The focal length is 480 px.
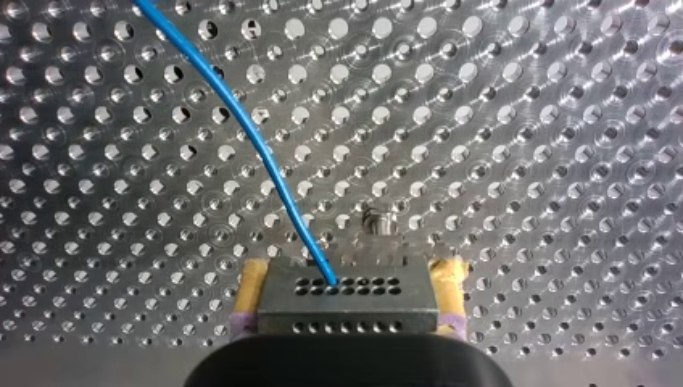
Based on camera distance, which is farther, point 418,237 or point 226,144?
point 418,237

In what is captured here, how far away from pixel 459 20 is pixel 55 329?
1.080 ft

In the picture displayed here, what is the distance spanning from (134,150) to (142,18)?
7.3 centimetres

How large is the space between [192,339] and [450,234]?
7.56 inches

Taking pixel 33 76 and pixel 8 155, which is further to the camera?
pixel 8 155

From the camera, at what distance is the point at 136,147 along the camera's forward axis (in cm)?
27.7

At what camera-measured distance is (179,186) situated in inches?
11.28

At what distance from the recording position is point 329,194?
0.28m

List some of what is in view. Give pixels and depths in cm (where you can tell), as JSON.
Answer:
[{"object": "small metal stud", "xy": [379, 220], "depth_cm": 27.6}, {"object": "table", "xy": [522, 121], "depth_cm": 25.9}, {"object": "connector", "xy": [347, 303]}, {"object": "cable", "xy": [248, 124]}]

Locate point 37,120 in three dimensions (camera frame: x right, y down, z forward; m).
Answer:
(-0.170, -0.048, 0.271)

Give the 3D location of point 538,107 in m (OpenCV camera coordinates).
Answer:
(0.102, -0.052, 0.255)

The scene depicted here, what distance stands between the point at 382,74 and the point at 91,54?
15.2 cm

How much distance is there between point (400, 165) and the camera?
274 mm

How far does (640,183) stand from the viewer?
0.27m

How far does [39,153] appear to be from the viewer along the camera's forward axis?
0.920 ft

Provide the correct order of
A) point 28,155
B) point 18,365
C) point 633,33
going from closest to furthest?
point 633,33
point 28,155
point 18,365

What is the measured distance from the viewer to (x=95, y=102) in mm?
265

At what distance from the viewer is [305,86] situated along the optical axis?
25.6cm
